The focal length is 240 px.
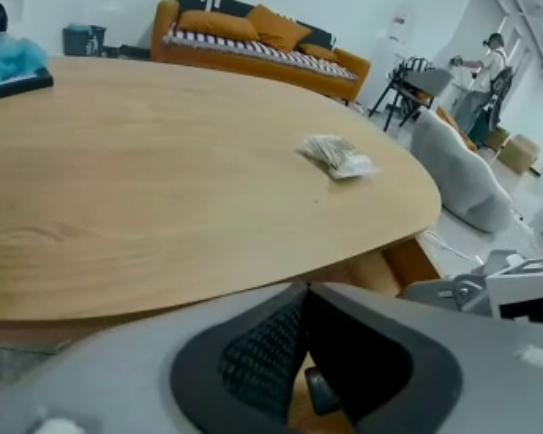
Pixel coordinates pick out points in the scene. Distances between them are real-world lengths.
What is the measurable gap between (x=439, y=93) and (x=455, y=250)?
5.401ft

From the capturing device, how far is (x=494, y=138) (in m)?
3.41

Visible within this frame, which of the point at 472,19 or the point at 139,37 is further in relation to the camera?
the point at 472,19

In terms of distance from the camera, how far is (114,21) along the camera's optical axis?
1.40 meters

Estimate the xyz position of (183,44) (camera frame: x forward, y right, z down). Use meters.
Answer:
(1.227, -0.586, -1.044)

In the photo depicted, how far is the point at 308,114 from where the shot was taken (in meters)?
0.44

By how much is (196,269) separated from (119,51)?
7.784 ft

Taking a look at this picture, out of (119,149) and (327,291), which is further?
(119,149)

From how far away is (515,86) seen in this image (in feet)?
10.99

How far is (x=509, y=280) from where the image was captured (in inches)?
4.01

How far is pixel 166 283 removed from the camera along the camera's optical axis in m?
0.15

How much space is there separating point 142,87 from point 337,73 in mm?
1826

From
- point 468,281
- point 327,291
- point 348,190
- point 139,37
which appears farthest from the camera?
point 139,37

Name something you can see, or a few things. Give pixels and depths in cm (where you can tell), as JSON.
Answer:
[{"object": "small crumpled packet", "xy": [338, 157], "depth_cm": 29.2}, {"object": "blue cloth", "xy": [0, 62]}, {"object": "counter", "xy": [111, 198], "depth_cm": 18.3}]

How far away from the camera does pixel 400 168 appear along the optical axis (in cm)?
38.8

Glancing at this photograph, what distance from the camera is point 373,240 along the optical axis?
0.778 feet

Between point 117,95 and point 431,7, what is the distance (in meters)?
3.54

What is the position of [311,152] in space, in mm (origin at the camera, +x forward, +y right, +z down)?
(317, 55, -89)
